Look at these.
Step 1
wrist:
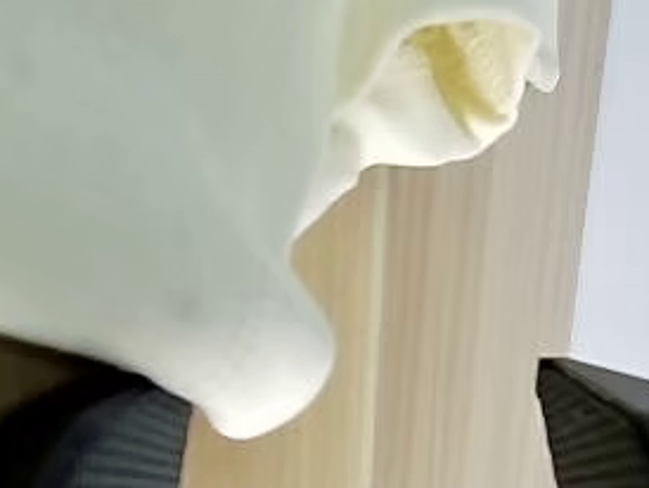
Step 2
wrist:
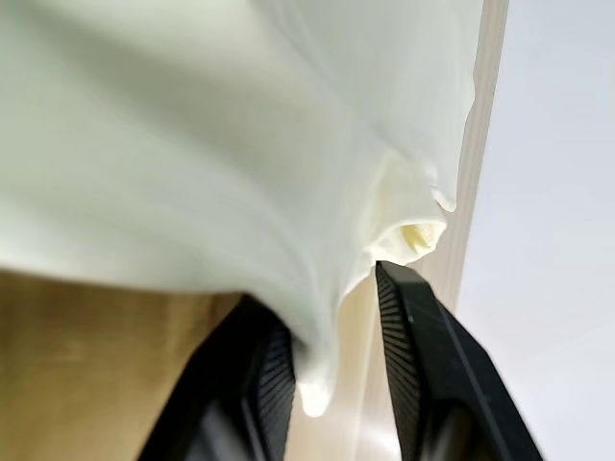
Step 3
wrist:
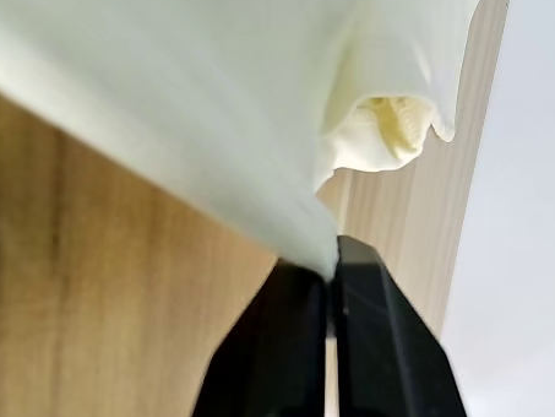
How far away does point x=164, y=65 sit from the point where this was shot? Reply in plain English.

Its depth is about 10.1 centimeters.

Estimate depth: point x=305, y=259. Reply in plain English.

It's 8.0 centimeters away.

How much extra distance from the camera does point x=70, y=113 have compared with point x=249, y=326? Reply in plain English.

Roughly 2.3 centimeters.

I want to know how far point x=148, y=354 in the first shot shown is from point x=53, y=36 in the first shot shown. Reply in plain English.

Around 3.8 centimeters, point to point.

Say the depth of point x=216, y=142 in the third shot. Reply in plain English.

It's about 10.8 centimeters away.

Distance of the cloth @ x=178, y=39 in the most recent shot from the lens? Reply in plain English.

10.4 centimeters or so.

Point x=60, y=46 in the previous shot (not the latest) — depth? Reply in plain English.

About 7.0 centimeters from the camera.

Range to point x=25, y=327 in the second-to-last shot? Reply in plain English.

About 6.7 centimeters.

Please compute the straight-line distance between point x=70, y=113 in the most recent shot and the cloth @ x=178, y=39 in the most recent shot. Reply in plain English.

About 3.5 centimeters.

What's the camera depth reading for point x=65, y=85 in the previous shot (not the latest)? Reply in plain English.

I'd say 7.3 centimeters.

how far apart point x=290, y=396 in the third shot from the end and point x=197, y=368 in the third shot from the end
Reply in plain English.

About 1.6 centimeters, straight-line.

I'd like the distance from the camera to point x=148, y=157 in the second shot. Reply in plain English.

Close to 8.6 centimeters.

